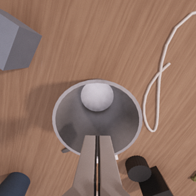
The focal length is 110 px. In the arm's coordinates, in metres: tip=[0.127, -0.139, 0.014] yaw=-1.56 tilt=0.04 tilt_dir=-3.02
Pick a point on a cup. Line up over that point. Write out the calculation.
Cup: pixel (97, 115)
Spot straight below the gripper: (97, 101)
Error right in the image ~ 0.000 m
Error up in the image ~ -0.021 m
Image right, in the arm's axes = (cos(yaw), sin(yaw)) = (cos(-1.56), sin(-1.56)) = (0.011, -1.000)
Image up, in the arm's axes = (-sin(yaw), cos(yaw)) = (1.000, 0.011)
Move = error right * image right + error up * image up = 0.000 * (0.011, -1.000) + (-0.021) * (1.000, 0.011) = (-0.021, 0.000) m
New position = tip + move = (0.127, -0.139) + (-0.021, 0.000) = (0.106, -0.139) m
Distance to move = sqrt((-0.021)**2 + 0.000**2) = 0.021 m
Lined up before the move (within 0.02 m)? 0.021 >= 0.02, so no
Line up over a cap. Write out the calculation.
Cap: pixel (137, 168)
Spot straight below the gripper: (97, 101)
Error right in the image ~ 0.079 m
Error up in the image ~ -0.132 m
Image right, in the arm's axes = (cos(yaw), sin(yaw)) = (cos(-1.56), sin(-1.56)) = (0.011, -1.000)
Image up, in the arm's axes = (-sin(yaw), cos(yaw)) = (1.000, 0.011)
Move = error right * image right + error up * image up = 0.079 * (0.011, -1.000) + (-0.132) * (1.000, 0.011) = (-0.131, -0.080) m
New position = tip + move = (0.127, -0.139) + (-0.131, -0.080) = (-0.004, -0.219) m
Distance to move = sqrt((-0.131)**2 + (-0.080)**2) = 0.153 m
Lined up before the move (within 0.02 m)? 0.153 >= 0.02, so no
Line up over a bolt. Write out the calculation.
Bolt: pixel (195, 176)
Spot straight below the gripper: (97, 101)
Error right in the image ~ 0.212 m
Error up in the image ~ -0.173 m
Image right, in the arm's axes = (cos(yaw), sin(yaw)) = (cos(-1.56), sin(-1.56)) = (0.011, -1.000)
Image up, in the arm's axes = (-sin(yaw), cos(yaw)) = (1.000, 0.011)
Move = error right * image right + error up * image up = 0.212 * (0.011, -1.000) + (-0.173) * (1.000, 0.011) = (-0.171, -0.214) m
New position = tip + move = (0.127, -0.139) + (-0.171, -0.214) = (-0.044, -0.353) m
Distance to move = sqrt((-0.171)**2 + (-0.214)**2) = 0.274 m
Lined up before the move (within 0.02 m)? 0.274 >= 0.02, so no
